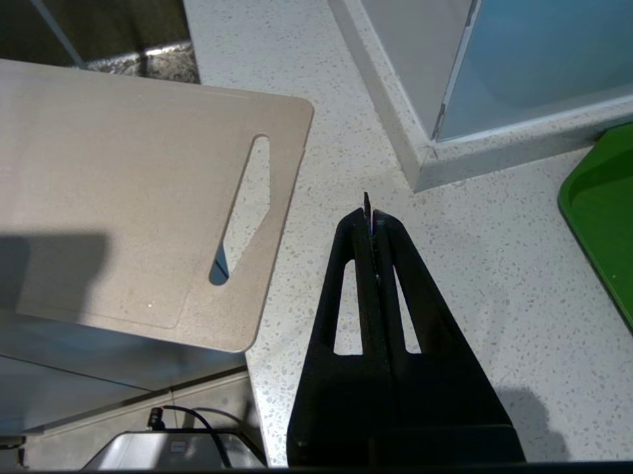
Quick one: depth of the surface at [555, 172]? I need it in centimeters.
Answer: 40.2 cm
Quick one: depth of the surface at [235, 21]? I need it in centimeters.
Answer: 51.4 cm
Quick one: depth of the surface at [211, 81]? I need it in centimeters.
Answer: 47.6 cm
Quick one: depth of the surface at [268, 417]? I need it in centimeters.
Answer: 31.7 cm
